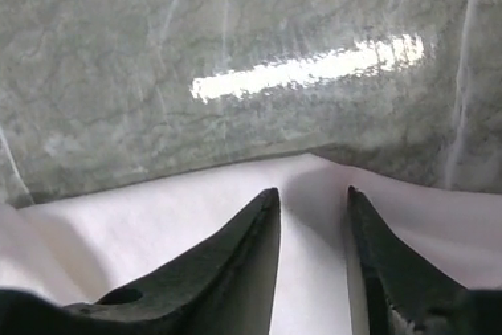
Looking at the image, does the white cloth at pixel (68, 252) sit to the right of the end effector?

nope

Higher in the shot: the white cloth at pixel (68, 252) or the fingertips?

In the shot, the fingertips appear higher than the white cloth at pixel (68, 252).

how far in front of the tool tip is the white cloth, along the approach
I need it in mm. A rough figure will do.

About 12 mm along the axis.

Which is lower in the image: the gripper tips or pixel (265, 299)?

In the image, pixel (265, 299) appears lower than the gripper tips.

